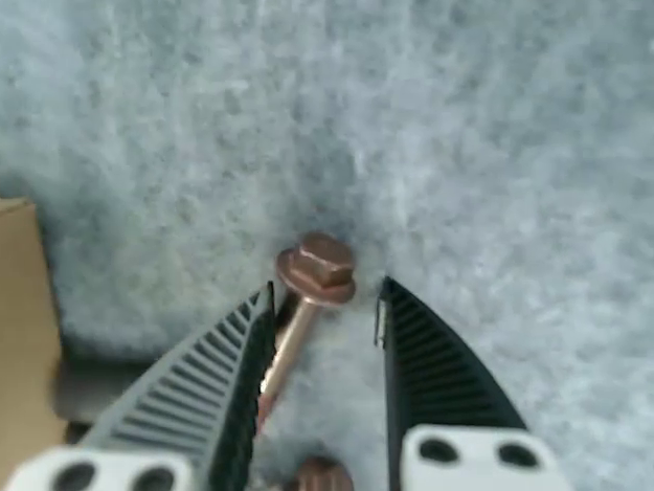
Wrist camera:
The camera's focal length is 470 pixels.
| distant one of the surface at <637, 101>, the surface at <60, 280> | The surface at <60, 280>. |
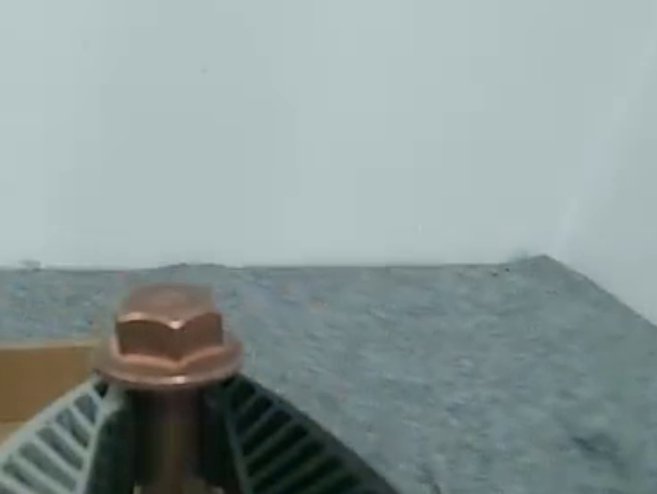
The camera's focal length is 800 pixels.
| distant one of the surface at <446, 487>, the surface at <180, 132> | The surface at <180, 132>. |
